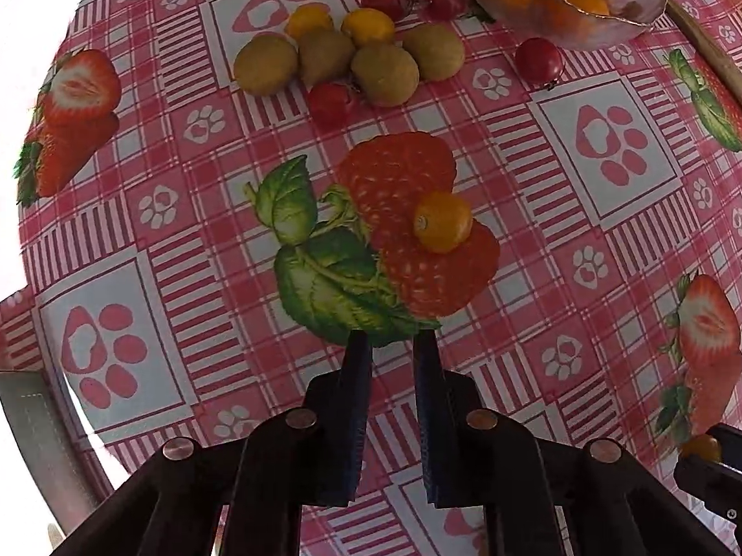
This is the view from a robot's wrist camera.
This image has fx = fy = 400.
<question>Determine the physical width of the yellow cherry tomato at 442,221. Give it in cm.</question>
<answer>2.2</answer>
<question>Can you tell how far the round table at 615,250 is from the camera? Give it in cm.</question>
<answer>16.0</answer>
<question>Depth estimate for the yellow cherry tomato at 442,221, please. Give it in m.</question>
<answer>0.138</answer>
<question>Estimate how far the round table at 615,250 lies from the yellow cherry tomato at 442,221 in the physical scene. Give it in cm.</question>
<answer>8.7</answer>
